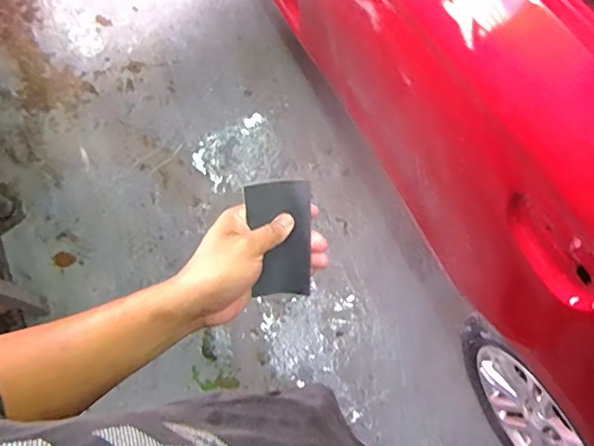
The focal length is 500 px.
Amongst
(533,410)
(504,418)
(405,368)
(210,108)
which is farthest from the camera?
(210,108)

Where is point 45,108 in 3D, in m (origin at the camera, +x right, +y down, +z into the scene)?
(-0.889, -0.405, 1.845)

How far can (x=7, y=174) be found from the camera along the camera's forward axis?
1778 mm

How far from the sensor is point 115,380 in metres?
0.460

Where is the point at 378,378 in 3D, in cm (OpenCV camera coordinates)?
(23.2, 44.0, 140.5)

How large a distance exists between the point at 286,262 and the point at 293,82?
138.6cm

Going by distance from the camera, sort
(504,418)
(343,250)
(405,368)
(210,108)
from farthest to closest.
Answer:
(210,108), (343,250), (405,368), (504,418)

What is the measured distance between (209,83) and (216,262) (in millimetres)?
1465

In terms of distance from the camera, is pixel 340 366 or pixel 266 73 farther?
pixel 266 73

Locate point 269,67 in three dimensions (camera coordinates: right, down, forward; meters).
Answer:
(-0.095, -0.550, 1.776)

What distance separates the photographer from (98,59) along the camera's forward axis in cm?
188.4

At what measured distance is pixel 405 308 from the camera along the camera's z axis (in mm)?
1458

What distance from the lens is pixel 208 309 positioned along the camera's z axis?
17.70 inches

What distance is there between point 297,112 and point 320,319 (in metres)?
0.745

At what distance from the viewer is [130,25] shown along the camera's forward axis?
1.897 metres

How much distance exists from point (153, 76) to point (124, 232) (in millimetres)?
588

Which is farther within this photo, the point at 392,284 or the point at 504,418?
the point at 392,284

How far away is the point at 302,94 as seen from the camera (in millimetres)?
1772

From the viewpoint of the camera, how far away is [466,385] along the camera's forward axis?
1.369 meters

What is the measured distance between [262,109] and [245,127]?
9.9 cm

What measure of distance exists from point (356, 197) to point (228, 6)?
898 mm

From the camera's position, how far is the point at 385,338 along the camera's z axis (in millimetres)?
1441
